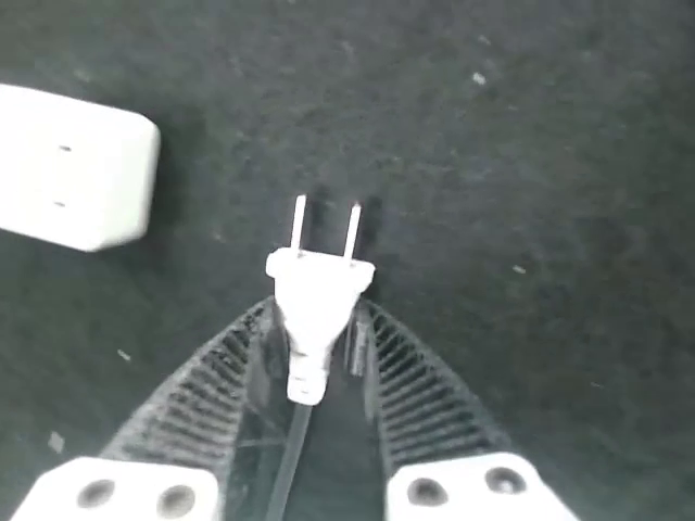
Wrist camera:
* **depth to point (450, 495) (centimeters):** 7.4
* **the loose white outlet socket near (71, 167) depth estimate (centimeters):** 10.0
* **the loose white two-prong plug near (317, 284) camera range (centimeters):** 11.1
* **depth to point (66, 137) (centimeters):** 9.8
* **point (592, 258) depth (from camera) (centimeters):** 11.4
* **camera range to point (431, 39) (centimeters):** 10.6
* **point (264, 329) depth value (centimeters):** 11.1
